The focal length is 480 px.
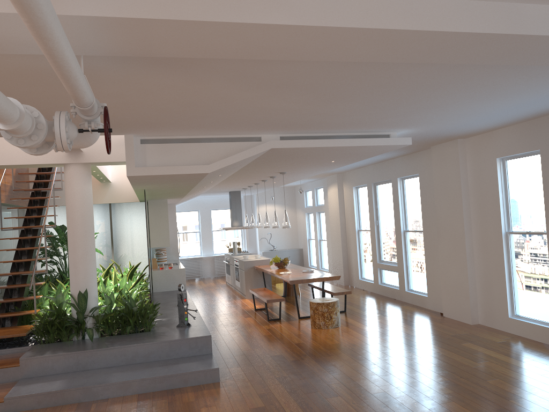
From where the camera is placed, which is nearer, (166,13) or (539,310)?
(166,13)

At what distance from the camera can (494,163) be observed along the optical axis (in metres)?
6.43

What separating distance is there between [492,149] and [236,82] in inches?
174

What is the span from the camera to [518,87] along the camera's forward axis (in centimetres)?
409

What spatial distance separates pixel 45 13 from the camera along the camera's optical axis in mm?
1472

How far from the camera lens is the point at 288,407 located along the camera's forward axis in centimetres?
431

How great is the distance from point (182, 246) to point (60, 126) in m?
12.8

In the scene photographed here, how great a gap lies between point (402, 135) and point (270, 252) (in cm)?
880

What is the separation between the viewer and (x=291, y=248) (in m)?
15.2

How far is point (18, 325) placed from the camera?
20.7ft

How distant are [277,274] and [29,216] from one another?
4.27 metres

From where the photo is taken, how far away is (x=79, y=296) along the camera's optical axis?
5.78 m

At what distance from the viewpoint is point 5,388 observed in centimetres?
496

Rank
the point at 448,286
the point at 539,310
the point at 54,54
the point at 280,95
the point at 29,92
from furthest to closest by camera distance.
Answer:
the point at 448,286, the point at 539,310, the point at 280,95, the point at 29,92, the point at 54,54

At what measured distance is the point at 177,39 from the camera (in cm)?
235

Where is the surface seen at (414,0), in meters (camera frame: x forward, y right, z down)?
(2.43, 0.71, -1.05)

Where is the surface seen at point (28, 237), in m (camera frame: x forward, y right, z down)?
(7.38, -3.82, 0.50)

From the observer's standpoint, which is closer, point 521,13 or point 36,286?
point 521,13

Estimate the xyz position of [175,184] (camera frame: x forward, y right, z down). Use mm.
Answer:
(6517, -1363, -290)

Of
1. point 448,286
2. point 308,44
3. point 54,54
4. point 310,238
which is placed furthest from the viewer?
point 310,238

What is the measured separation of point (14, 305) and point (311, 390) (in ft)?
14.2

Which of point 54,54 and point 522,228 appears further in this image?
point 522,228

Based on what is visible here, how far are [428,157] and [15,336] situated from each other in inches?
257
